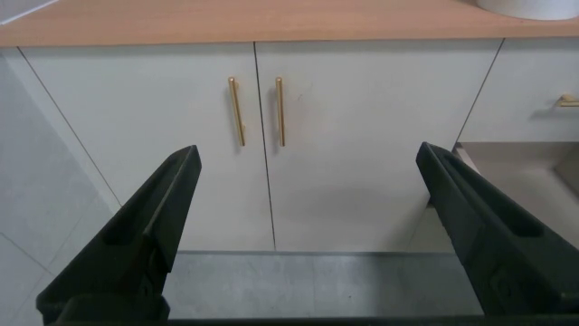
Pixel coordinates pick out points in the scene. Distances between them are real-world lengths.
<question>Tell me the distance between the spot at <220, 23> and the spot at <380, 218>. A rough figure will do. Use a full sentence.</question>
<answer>The distance from the spot at <220, 23> to the spot at <380, 218> is 640 millimeters.</answer>
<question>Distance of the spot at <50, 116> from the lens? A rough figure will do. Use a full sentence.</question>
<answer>The distance from the camera to the spot at <50, 116> comes out to 577 millimeters.</answer>
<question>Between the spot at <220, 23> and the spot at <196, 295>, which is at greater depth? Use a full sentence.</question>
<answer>Between the spot at <220, 23> and the spot at <196, 295>, the greater distance from the camera belongs to the spot at <196, 295>.</answer>
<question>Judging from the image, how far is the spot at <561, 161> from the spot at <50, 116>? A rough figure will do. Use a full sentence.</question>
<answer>Measured point to point, the spot at <561, 161> and the spot at <50, 116> are 1198 millimeters apart.</answer>
